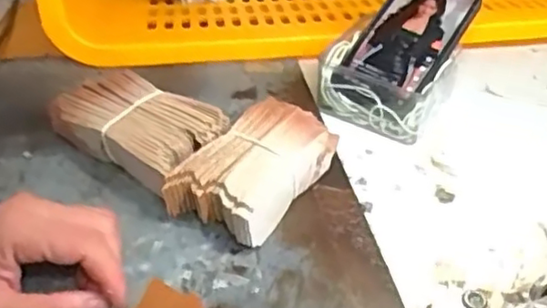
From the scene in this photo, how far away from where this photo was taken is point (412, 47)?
1.791ft

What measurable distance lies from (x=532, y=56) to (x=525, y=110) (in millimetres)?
110

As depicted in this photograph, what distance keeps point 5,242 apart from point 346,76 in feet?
0.92

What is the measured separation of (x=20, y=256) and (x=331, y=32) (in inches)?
13.87

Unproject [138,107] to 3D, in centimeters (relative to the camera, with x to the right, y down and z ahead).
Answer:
(-9.5, -3.4, 49.6)

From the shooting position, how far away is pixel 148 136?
478mm

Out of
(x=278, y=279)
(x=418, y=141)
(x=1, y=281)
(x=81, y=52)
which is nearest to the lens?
(x=1, y=281)

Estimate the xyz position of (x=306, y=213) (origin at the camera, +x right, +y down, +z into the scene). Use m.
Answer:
(0.025, 0.043, 0.467)

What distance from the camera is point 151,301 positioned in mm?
378

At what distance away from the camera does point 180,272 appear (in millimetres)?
429

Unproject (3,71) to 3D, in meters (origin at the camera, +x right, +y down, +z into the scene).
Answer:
(-0.222, -0.070, 0.591)

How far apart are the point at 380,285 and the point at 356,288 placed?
16 millimetres

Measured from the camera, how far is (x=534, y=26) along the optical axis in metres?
0.63

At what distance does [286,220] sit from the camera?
462mm

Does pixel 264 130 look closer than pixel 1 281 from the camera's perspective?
No

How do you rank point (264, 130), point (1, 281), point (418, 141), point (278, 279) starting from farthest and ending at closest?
point (418, 141), point (264, 130), point (278, 279), point (1, 281)

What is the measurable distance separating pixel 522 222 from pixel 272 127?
0.646ft

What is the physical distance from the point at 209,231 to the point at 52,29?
241mm

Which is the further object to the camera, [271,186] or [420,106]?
[420,106]

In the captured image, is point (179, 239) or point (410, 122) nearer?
point (179, 239)

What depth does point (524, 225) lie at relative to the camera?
453 mm

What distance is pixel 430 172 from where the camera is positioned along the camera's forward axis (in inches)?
19.69

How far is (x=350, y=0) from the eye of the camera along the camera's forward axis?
2.291 feet
